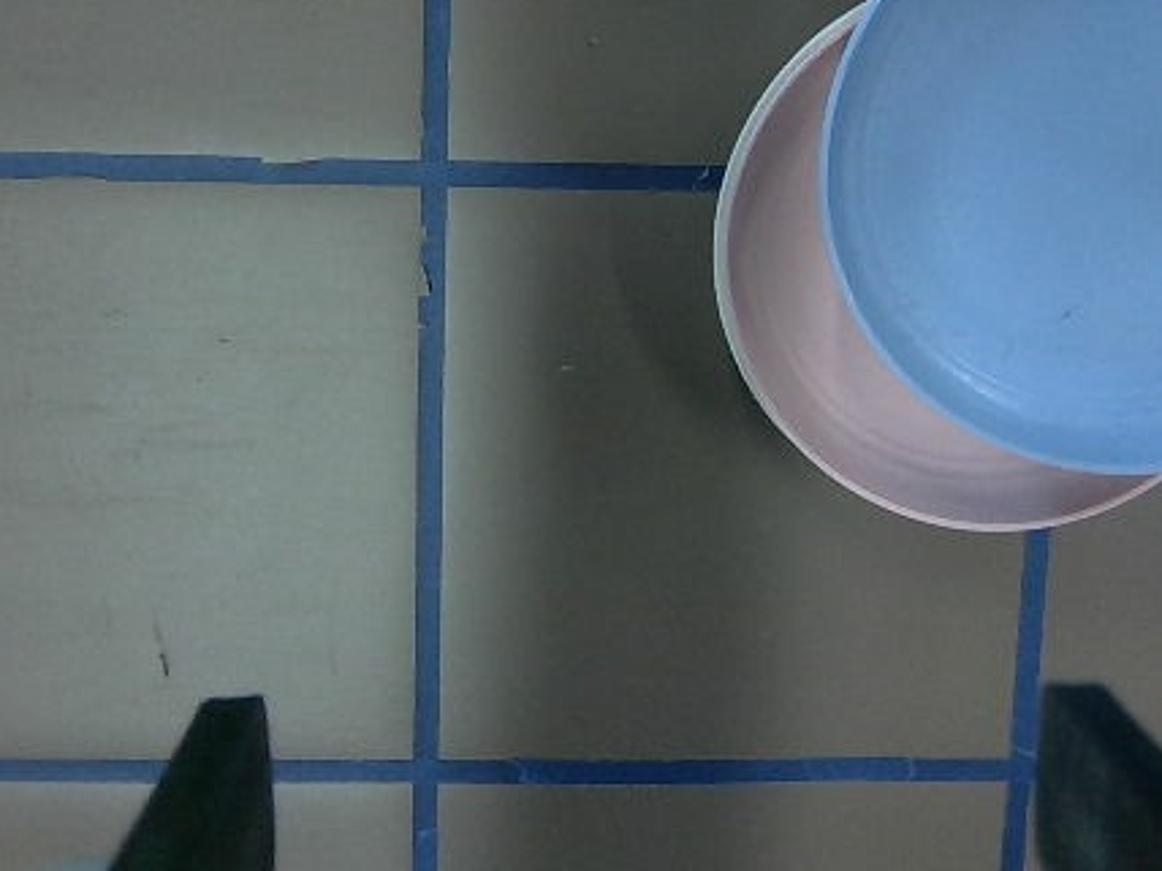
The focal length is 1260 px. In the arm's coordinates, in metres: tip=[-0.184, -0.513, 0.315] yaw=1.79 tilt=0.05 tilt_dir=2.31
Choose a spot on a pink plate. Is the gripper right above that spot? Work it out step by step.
Pink plate: at (815, 373)
Where the gripper would land: (552, 343)
Gap right in the image ≈ 0.099 m
Gap up in the image ≈ -0.012 m
Image right, in the arm's axes = (cos(yaw), sin(yaw)) = (cos(1.79), sin(1.79)) = (-0.217, 0.976)
Image up, in the arm's axes = (-sin(yaw), cos(yaw)) = (-0.976, -0.217)
Move = gap right * image right + gap up * image up = 0.099 * (-0.217, 0.976) + (-0.012) * (-0.976, -0.217) = (-0.010, 0.099) m
New position = tip + move = (-0.184, -0.513) + (-0.010, 0.099) = (-0.194, -0.414) m
Length of the move = sqrt((-0.010)^2 + 0.099^2) = 0.100 m
Lined up (within 0.02 m)? 0.100 >= 0.02, so no
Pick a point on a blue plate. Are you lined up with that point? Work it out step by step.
Blue plate: at (1117, 134)
Where the gripper would land: (552, 343)
Gap right in the image ≈ 0.185 m
Gap up in the image ≈ 0.075 m
Image right, in the arm's axes = (cos(yaw), sin(yaw)) = (cos(1.79), sin(1.79)) = (-0.217, 0.976)
Image up, in the arm's axes = (-sin(yaw), cos(yaw)) = (-0.976, -0.217)
Move = gap right * image right + gap up * image up = 0.185 * (-0.217, 0.976) + 0.075 * (-0.976, -0.217) = (-0.113, 0.164) m
New position = tip + move = (-0.184, -0.513) + (-0.113, 0.164) = (-0.297, -0.349) m
Length of the move = sqrt((-0.113)^2 + 0.164^2) = 0.199 m
Lined up (within 0.02 m)? 0.199 >= 0.02, so no
